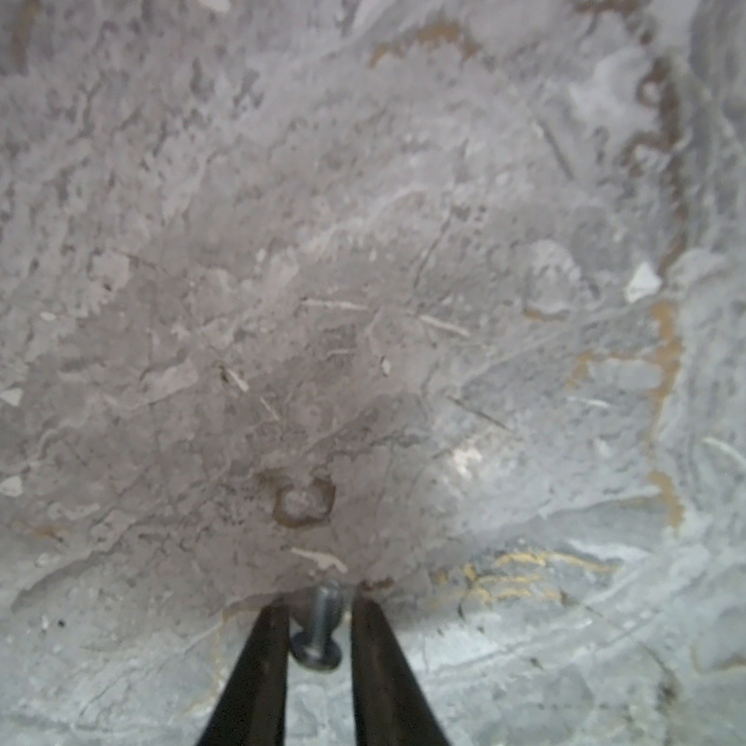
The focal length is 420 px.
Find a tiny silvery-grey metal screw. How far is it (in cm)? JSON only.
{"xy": [316, 651], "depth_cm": 9.2}
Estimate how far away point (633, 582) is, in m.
0.089
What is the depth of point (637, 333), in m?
0.075
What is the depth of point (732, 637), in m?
0.093
